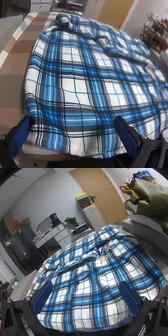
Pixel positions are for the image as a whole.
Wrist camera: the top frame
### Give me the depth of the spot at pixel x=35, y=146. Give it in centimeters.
Close to 8.0 centimeters.

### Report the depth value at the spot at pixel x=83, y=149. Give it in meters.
It's 0.093 meters away.

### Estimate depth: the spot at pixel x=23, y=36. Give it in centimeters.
19.1 centimeters from the camera.

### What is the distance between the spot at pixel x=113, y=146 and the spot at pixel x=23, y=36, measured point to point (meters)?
0.298 meters

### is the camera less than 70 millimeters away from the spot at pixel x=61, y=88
no

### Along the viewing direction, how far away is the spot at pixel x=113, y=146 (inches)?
Looks like 4.1 inches.

